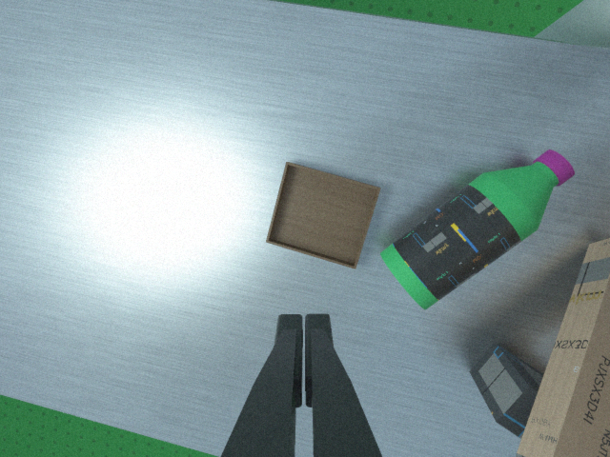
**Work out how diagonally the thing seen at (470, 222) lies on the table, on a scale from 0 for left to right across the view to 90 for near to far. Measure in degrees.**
41

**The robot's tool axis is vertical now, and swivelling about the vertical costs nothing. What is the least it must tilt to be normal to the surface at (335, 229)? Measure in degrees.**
0

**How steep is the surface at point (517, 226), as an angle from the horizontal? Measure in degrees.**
20

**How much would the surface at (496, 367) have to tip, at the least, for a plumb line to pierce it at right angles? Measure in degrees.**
90

